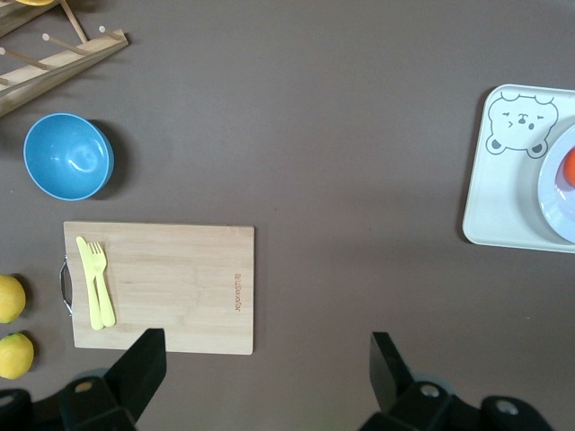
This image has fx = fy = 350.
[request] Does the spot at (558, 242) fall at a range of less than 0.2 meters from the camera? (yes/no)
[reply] no
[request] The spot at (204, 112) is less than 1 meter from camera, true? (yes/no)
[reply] yes
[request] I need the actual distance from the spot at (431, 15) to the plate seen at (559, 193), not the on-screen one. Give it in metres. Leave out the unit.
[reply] 0.367
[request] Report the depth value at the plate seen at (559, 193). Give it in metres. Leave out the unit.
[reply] 0.589
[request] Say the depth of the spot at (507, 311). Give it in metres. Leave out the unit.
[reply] 0.630
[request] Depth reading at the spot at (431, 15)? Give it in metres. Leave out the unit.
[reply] 0.546
